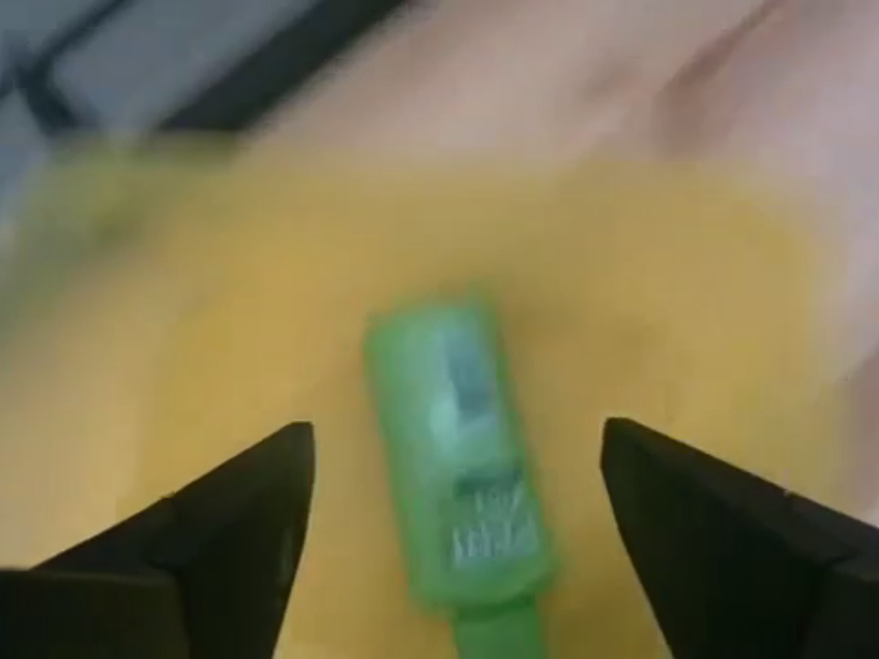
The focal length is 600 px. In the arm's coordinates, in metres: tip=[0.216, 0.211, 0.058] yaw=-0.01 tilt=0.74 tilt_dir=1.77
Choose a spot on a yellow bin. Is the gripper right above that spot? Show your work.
Yellow bin: at (152, 348)
Spot straight below the gripper: (493, 485)
Gap right in the image: about -0.117 m
Gap up in the image: about 0.050 m
Image right, in the arm's axes = (cos(yaw), sin(yaw)) = (cos(-0.01), sin(-0.01)) = (1.000, -0.010)
Image up, in the arm's axes = (-sin(yaw), cos(yaw)) = (0.010, 1.000)
Move = gap right * image right + gap up * image up = -0.117 * (1.000, -0.010) + 0.050 * (0.010, 1.000) = (-0.117, 0.051) m
Target = tip + move = (0.216, 0.211) + (-0.117, 0.051) = (0.099, 0.262) m
Distance to move = sqrt((-0.117)^2 + 0.051^2) = 0.128 m
Lined up (within 0.02 m)? 0.128 >= 0.02, so no
